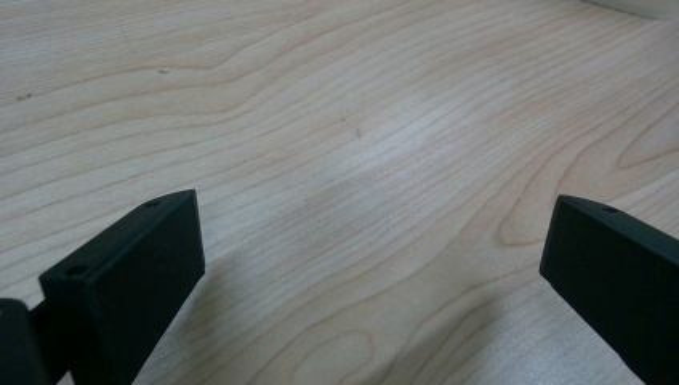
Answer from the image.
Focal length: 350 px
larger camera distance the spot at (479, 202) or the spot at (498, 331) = spot at (479, 202)
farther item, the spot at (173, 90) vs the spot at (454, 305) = spot at (173, 90)
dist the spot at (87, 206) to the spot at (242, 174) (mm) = 49
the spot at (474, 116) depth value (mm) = 144
